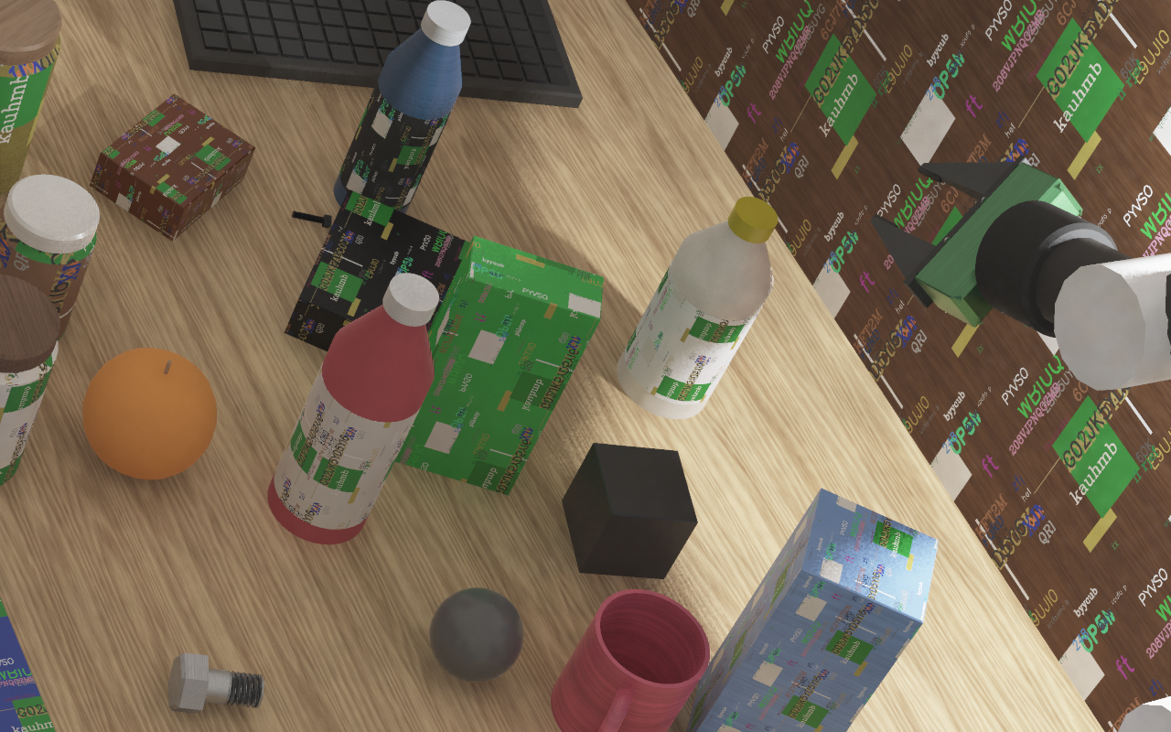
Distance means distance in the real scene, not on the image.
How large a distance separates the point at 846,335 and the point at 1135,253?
303 mm

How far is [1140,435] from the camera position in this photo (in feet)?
6.062

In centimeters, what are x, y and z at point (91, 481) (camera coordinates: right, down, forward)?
(-29.7, 7.0, 173.8)

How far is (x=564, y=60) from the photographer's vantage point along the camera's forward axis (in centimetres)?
216.5

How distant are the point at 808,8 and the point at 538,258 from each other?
41.8 cm

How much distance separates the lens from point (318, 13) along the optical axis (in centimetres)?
209.7

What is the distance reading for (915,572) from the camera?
1664mm

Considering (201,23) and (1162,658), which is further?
(201,23)

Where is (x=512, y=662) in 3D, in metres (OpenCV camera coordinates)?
(-0.043, 0.176, 1.717)

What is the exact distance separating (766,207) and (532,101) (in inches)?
12.31

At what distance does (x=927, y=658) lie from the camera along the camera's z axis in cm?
189.2

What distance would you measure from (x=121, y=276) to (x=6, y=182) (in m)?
0.095

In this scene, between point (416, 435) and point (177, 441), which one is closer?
point (177, 441)

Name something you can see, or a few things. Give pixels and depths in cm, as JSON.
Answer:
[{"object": "bolt", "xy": [210, 685], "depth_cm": 163.6}, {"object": "cube", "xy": [628, 511], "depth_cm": 180.0}]

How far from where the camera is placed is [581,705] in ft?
5.632

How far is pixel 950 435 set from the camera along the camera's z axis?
78.81 inches

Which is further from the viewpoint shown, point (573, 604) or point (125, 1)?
point (125, 1)

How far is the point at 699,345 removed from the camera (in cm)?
191.0
